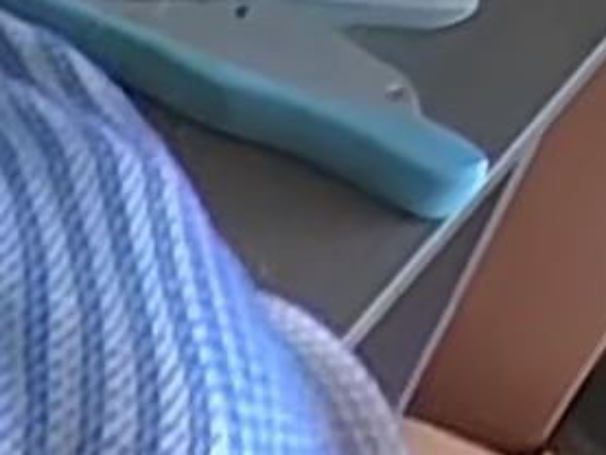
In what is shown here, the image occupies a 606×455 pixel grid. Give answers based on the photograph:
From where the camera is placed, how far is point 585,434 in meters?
1.137

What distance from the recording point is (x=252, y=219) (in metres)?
0.454

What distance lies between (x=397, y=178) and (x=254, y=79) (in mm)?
44

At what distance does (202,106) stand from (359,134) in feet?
0.136

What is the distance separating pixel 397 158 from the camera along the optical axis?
43.4 centimetres

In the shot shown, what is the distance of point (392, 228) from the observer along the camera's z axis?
0.448 meters

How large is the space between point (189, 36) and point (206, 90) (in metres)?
0.018

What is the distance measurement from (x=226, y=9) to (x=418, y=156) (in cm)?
6.7

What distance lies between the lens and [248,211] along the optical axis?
45.2cm

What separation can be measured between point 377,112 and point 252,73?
3.4 cm

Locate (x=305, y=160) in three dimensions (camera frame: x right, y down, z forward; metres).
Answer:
(0.000, -0.017, 0.445)

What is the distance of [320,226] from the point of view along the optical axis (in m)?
0.453

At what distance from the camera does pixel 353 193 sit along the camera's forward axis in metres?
0.449

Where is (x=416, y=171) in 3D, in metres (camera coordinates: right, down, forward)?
(0.029, -0.014, 0.433)

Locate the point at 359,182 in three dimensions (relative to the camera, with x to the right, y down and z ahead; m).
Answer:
(0.015, -0.012, 0.444)

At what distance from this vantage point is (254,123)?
17.32 inches

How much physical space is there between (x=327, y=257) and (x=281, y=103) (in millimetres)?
46

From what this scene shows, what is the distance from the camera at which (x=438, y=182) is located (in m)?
0.434
